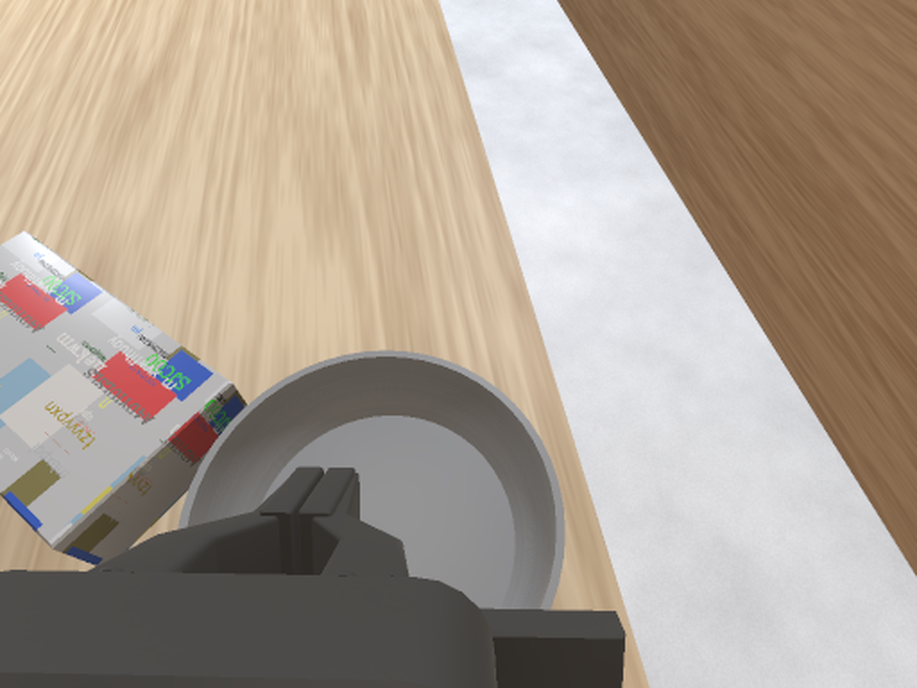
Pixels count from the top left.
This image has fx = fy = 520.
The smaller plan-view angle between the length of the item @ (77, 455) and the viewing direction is 57°.
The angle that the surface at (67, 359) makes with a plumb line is 90°.
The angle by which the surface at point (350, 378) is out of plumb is 9°.
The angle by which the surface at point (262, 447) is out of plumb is 20°.
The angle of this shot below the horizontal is 56°.
